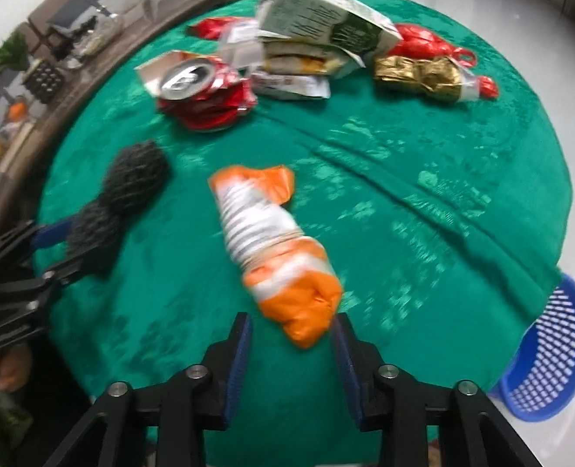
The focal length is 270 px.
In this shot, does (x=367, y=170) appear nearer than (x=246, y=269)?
No

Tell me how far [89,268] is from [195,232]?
3.76 inches

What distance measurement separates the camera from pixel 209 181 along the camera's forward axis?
0.641ft

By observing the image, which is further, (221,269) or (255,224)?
(221,269)

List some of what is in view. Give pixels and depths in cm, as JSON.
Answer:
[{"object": "glossy green tablecloth", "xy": [423, 224], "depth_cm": 14.0}, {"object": "crumpled foil wrapper", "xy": [271, 242], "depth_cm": 13.6}]

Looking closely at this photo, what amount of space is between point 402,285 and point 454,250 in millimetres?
37

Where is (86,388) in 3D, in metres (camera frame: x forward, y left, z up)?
(0.151, 0.172, -0.127)

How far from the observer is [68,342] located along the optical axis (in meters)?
0.172

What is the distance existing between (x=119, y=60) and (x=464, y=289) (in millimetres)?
622

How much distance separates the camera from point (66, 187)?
26.5 cm

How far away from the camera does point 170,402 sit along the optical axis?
2.32 inches

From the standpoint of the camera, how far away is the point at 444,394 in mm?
64

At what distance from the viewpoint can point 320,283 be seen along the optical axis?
0.417 ft

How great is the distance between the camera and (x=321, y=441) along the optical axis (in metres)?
0.113

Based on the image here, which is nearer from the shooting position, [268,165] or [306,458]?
[306,458]

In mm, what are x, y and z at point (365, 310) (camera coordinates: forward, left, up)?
(134, -42, -41)

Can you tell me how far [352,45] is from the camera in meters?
0.186

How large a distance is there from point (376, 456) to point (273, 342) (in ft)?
0.299
